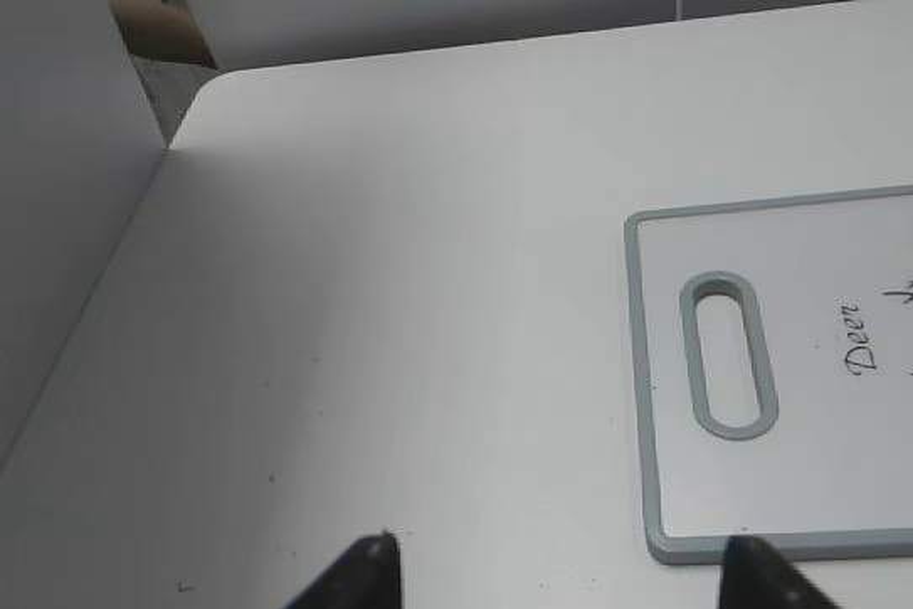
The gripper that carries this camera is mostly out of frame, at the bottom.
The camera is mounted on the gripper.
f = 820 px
[INFO] the cutting board at (807, 488) left-right relation to gripper: Right
[INFO] the cutting board at (807, 488) distance to camera: 36.3 centimeters
